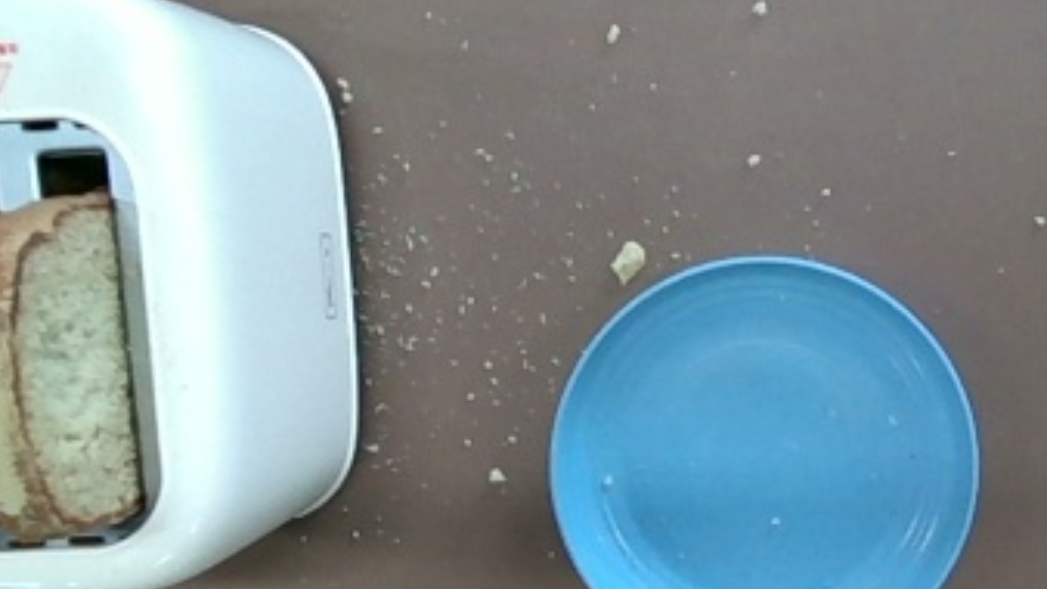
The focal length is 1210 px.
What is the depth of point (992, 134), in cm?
55.7
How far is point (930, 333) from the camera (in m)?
0.544
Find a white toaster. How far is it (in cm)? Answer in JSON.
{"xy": [1, 94], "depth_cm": 40.6}
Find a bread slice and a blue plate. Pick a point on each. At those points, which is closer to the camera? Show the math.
Bread slice: pixel (38, 289), depth: about 36.4 cm
Blue plate: pixel (766, 435), depth: about 57.0 cm
Depths: 36.4 < 57.0
Closer to the camera: bread slice
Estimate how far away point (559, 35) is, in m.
0.556
